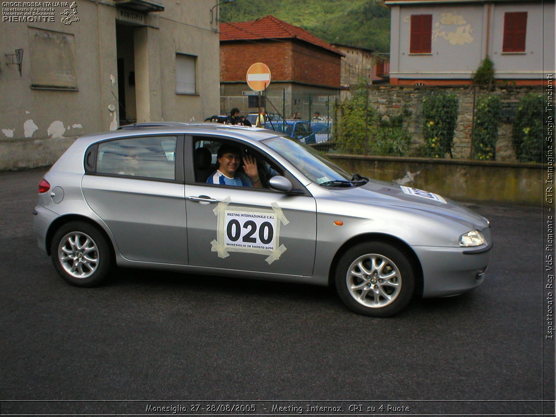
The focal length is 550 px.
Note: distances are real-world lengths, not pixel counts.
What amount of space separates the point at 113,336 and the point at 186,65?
20.2 metres

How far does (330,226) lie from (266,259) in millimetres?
670

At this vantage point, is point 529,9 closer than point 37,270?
No

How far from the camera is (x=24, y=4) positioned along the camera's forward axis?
15.3m

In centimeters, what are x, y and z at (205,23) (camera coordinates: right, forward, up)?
(-315, 2383, 810)

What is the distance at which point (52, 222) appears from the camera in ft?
18.2

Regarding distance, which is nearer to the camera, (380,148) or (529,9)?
(380,148)

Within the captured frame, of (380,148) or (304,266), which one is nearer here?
(304,266)

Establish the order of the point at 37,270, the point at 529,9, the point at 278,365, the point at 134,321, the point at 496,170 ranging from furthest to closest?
the point at 529,9 > the point at 496,170 > the point at 37,270 > the point at 134,321 > the point at 278,365

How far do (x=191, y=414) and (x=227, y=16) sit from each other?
71.1 metres

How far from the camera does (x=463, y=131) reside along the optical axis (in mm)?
12188

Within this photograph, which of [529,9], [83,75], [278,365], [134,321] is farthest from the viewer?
[529,9]

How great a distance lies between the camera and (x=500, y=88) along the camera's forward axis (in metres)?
13.1

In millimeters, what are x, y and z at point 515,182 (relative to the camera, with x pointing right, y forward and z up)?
(4892, 11234, 526)

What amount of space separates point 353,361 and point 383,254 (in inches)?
42.6

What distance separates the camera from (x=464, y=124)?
12211 millimetres

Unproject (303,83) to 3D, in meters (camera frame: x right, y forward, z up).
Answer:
(2.05, 43.22, 9.87)

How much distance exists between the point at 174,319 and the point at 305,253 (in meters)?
1.29

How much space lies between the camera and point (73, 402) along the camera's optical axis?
11.1 ft

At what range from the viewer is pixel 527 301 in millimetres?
5355

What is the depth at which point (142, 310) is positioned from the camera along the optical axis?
16.3 ft

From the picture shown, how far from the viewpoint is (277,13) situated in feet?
255

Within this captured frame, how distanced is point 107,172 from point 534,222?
24.5 feet
